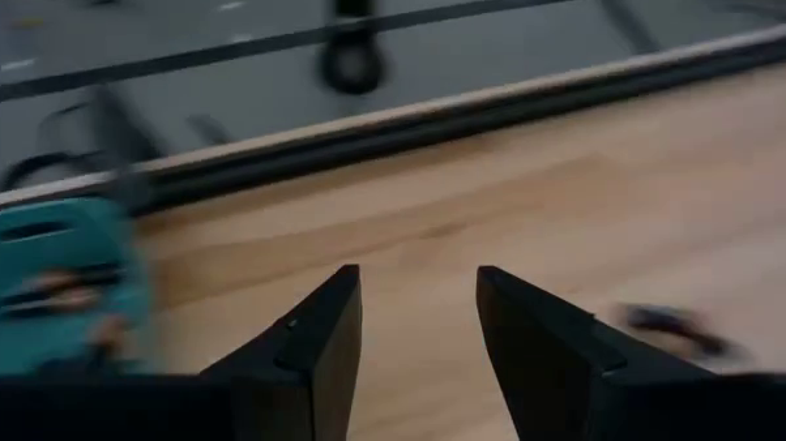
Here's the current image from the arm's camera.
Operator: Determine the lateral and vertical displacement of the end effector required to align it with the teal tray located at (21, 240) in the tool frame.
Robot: Left by 20.1 centimeters, down by 3.6 centimeters.
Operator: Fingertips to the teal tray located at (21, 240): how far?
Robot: Approx. 23.1 centimeters.
